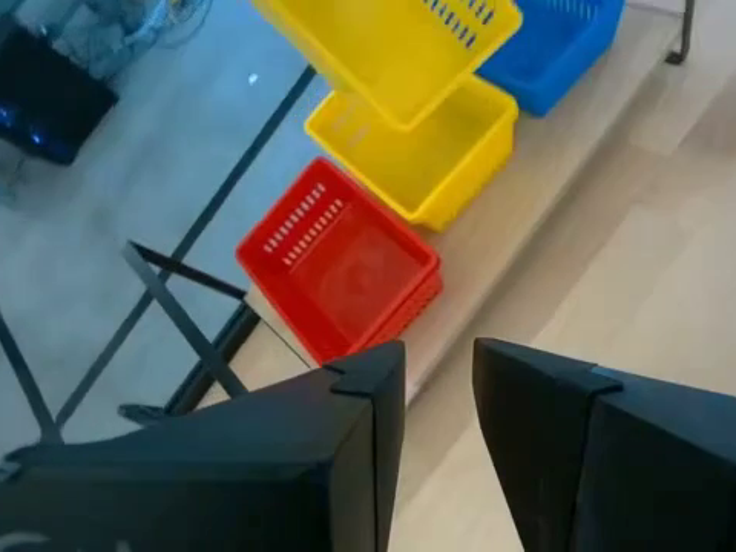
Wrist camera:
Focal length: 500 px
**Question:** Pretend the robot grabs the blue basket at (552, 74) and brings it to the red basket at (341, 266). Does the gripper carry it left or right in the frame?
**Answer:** Left.

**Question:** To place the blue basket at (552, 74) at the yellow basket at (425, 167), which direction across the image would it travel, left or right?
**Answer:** Left.

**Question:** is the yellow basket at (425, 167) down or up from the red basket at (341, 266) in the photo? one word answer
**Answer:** Up.

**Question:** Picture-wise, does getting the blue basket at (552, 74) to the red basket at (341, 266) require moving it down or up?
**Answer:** Down.

